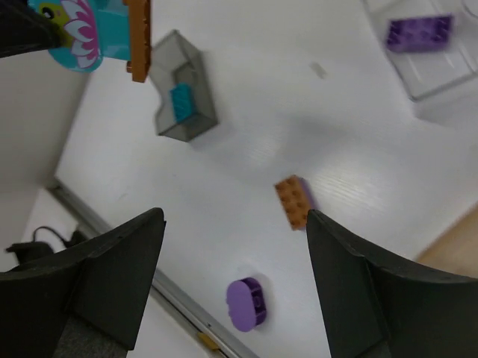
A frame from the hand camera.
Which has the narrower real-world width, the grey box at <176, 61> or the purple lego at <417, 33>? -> The purple lego.
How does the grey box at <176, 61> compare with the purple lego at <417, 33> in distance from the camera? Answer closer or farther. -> Farther.
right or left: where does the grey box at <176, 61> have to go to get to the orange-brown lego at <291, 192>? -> Right.
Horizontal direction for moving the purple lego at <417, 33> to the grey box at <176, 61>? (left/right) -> Left.
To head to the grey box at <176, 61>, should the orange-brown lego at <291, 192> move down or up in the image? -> Up.
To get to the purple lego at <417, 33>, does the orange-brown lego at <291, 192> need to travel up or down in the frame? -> Up.
